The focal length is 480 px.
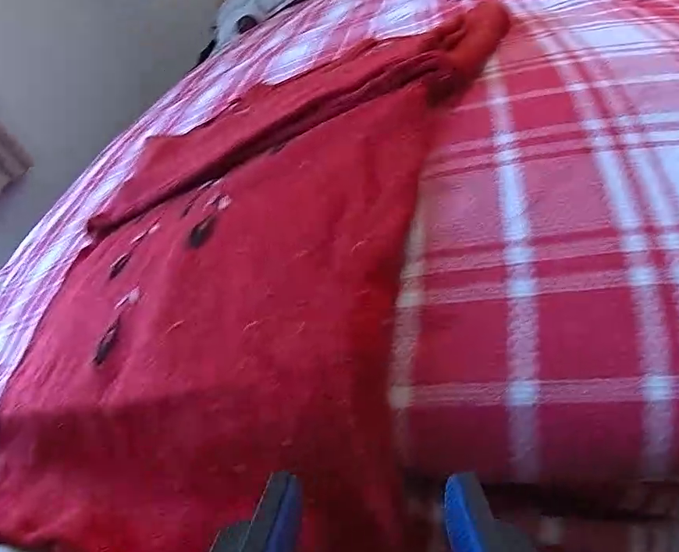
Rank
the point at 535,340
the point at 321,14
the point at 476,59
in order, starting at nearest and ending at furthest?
1. the point at 535,340
2. the point at 476,59
3. the point at 321,14

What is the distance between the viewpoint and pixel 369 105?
0.879 feet

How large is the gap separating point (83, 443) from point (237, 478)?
128 millimetres

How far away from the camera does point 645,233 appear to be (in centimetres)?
13.9

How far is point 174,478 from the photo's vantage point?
0.651 feet

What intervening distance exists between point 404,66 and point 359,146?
2.63 inches

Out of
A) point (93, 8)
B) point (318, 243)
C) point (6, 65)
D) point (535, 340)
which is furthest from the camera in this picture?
point (93, 8)

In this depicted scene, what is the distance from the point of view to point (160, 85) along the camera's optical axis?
87.09 inches

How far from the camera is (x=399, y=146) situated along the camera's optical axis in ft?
0.740

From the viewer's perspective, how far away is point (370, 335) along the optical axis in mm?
164

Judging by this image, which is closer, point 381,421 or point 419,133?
point 381,421

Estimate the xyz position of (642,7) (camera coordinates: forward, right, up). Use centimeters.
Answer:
(27.5, 22.4, 22.2)

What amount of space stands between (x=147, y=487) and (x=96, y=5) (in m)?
2.505

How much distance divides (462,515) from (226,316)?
15.1 cm

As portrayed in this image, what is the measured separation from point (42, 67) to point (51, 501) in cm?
207.0

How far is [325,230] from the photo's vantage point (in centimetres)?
21.2

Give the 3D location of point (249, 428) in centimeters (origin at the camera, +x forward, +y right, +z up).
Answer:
(17.6, -3.5, -5.8)

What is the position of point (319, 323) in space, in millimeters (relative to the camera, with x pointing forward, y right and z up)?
(176, -7, -17)

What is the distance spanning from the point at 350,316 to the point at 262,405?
4.8cm

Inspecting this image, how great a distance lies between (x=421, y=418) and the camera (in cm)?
15.0

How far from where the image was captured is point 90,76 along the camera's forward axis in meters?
1.852

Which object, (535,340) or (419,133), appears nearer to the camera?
(535,340)

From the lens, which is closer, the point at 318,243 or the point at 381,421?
the point at 381,421
